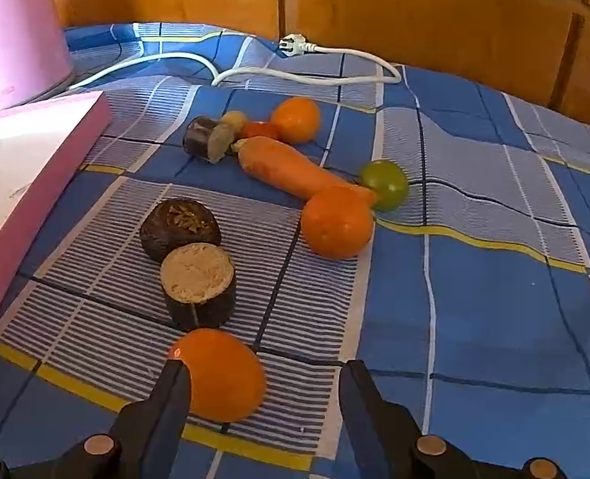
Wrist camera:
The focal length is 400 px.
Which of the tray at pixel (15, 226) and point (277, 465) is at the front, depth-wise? point (277, 465)
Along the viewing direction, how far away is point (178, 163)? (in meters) 0.282
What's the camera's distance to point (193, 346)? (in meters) 0.140
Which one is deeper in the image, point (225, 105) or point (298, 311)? point (225, 105)
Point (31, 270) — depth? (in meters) 0.192
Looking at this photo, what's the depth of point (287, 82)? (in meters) 0.370
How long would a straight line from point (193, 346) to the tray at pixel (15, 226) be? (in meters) 0.139
